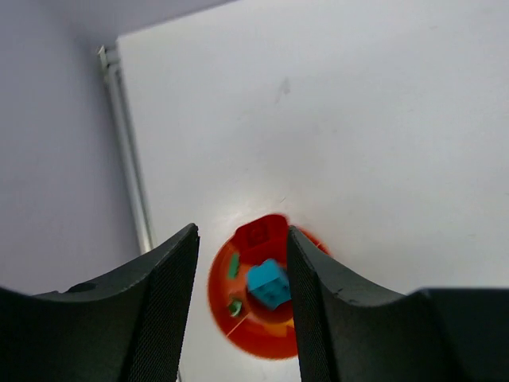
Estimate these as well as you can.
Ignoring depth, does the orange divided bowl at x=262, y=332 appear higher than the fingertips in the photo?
No
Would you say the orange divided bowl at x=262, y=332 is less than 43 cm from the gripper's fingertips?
Yes
